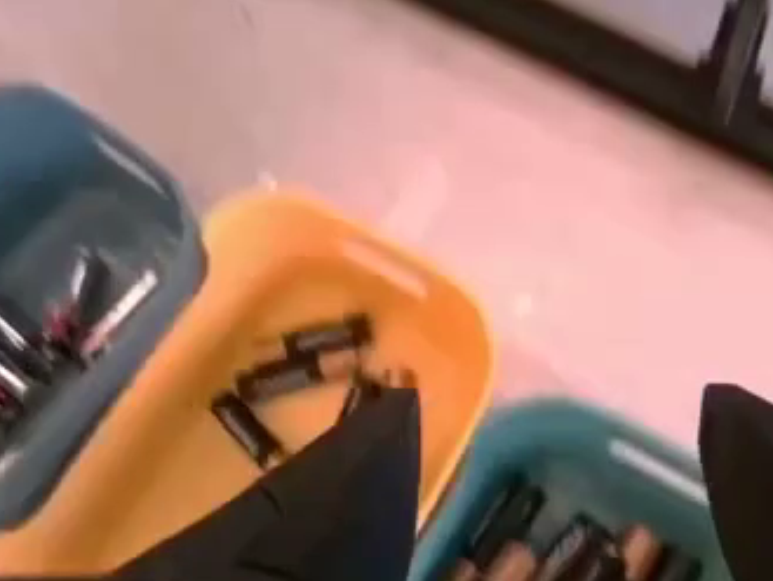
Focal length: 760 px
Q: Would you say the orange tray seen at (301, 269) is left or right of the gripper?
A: Left
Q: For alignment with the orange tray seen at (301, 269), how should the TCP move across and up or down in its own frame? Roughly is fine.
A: 77 millimetres left; 28 millimetres down
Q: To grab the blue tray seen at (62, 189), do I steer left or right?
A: Left
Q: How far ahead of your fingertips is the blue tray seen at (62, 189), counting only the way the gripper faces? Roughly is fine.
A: 190 millimetres
